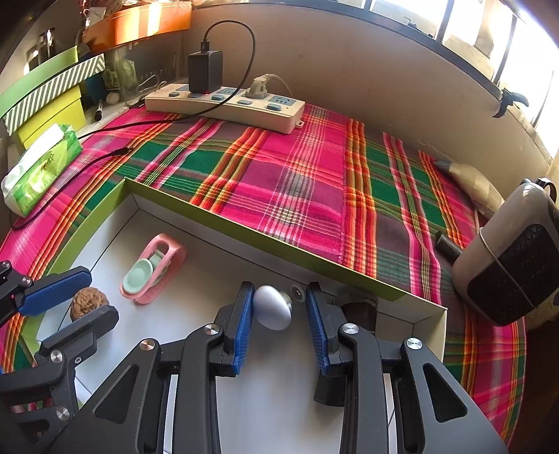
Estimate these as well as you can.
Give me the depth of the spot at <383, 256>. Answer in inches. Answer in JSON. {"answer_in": 6.3}
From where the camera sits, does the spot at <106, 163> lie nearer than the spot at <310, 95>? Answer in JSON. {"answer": true}
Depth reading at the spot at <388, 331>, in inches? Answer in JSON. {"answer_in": 4.8}
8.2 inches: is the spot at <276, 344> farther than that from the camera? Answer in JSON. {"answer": false}
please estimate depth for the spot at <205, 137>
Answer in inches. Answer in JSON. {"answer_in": 8.8}
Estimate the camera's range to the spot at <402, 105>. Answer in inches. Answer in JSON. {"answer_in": 11.5}
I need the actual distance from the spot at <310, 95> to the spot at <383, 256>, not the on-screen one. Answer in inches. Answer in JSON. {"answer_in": 13.5}
